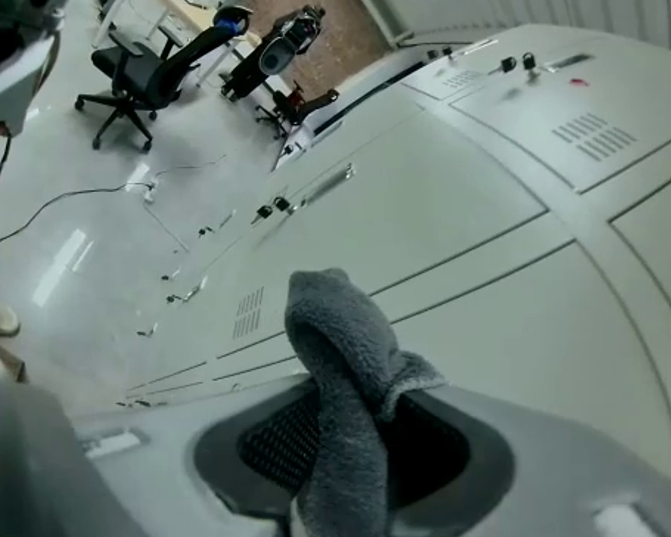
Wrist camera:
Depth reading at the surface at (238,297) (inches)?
Approx. 14.0 inches

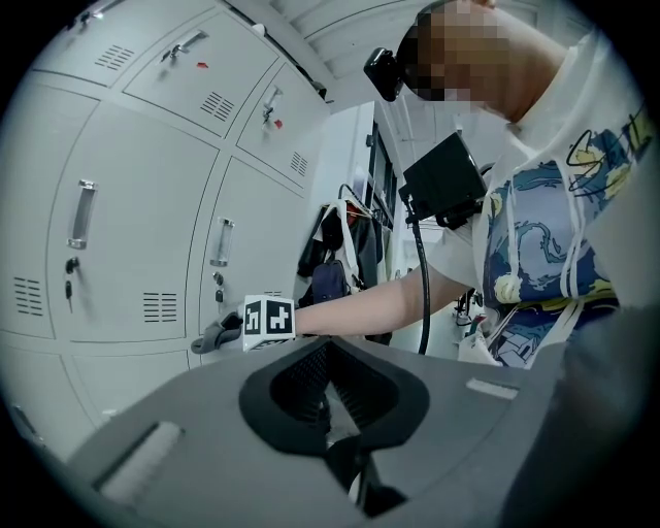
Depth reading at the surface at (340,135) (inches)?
Approx. 54.8 inches

